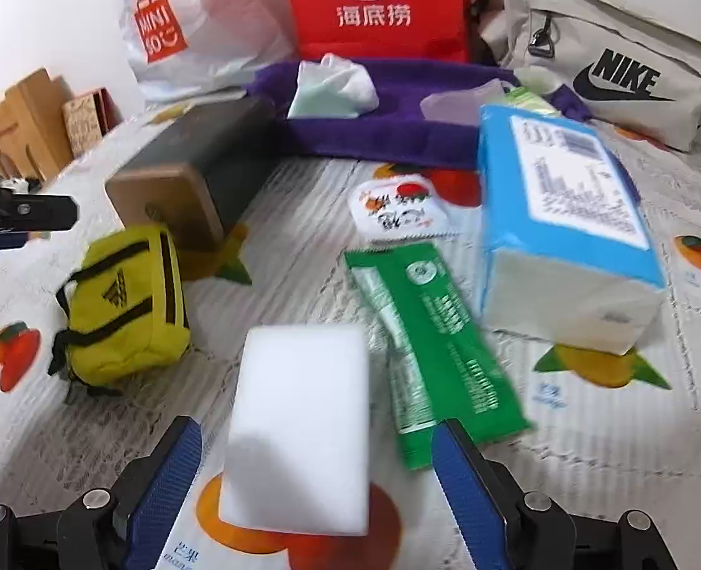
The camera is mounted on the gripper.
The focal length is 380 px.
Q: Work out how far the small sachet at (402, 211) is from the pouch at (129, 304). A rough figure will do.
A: 7 inches.
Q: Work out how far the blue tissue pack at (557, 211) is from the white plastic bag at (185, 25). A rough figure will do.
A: 19 inches.
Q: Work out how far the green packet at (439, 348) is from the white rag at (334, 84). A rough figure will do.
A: 11 inches.
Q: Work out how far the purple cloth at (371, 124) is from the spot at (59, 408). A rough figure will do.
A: 11 inches.
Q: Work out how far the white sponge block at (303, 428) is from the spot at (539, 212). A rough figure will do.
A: 5 inches.
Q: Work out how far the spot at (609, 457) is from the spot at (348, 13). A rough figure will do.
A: 21 inches.
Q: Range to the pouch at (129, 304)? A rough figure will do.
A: 7 inches.
